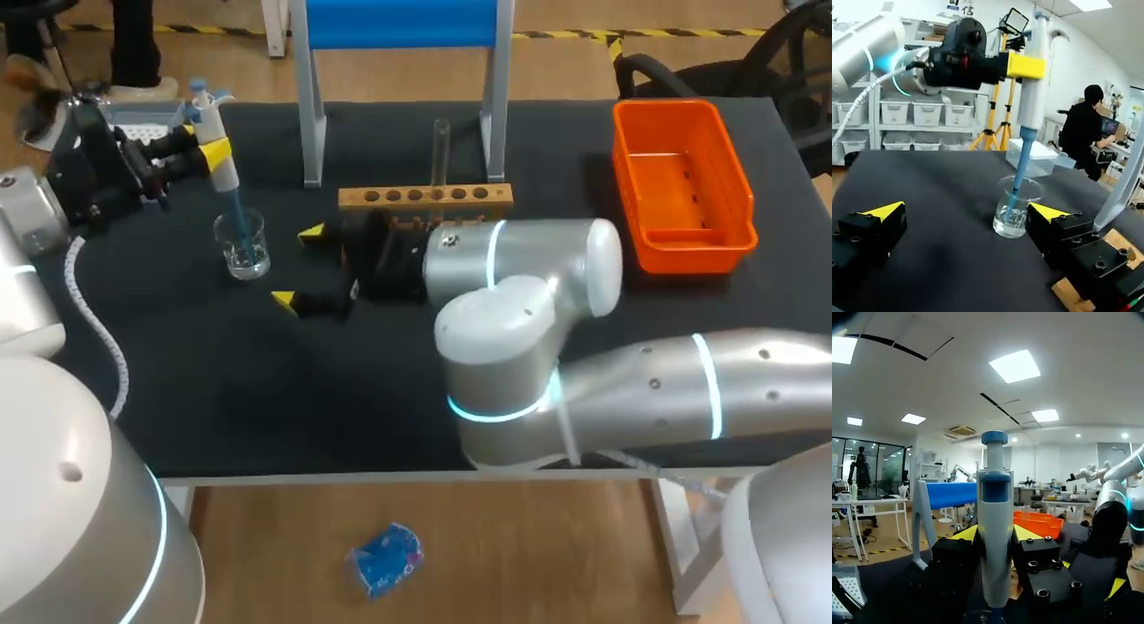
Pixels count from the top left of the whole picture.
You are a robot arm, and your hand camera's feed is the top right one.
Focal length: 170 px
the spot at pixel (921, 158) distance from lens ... 44 cm.
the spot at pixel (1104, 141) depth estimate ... 142 cm.
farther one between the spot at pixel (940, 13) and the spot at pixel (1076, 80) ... The spot at pixel (1076, 80).
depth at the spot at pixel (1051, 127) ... 260 cm.
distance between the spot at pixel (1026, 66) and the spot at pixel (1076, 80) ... 336 cm.
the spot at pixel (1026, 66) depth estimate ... 16 cm.
